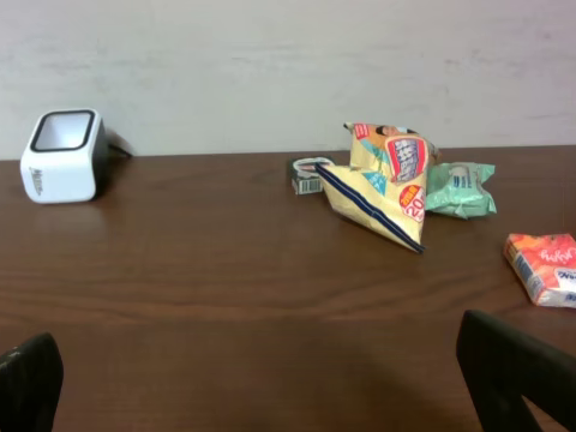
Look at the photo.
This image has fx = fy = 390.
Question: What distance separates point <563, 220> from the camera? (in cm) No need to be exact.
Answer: I'd say 46 cm.

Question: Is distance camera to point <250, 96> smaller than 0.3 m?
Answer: No.

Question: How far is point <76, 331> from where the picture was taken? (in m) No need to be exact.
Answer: Looks like 0.30 m.

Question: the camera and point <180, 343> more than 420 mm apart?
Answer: No.

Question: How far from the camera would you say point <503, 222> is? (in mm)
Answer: Roughly 452 mm.

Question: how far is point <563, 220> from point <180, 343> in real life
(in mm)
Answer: Looks like 429 mm.

